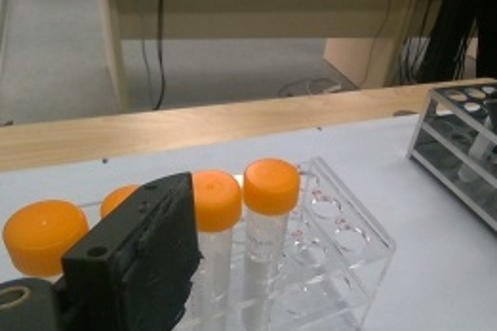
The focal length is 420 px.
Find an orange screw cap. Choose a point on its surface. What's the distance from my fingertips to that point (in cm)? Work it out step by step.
Where the fingertips would meet: at (348, 197), depth: about 11.2 cm
Orange screw cap: at (216, 185), depth: about 14.0 cm
Forward = object depth - fingertip depth = 14.0 - 11.2 = 2.8 cm
Right of the fingertips: about -4.2 cm
Down from the fingertips: about -0.4 cm
Distance = sqrt(forward^2 + right^2 + down^2) = sqrt(2.8^2 + (-4.2)^2 + (-0.4)^2) = 5.1 cm
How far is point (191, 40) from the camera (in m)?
2.309
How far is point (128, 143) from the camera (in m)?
0.385
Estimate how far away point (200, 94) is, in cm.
185.0
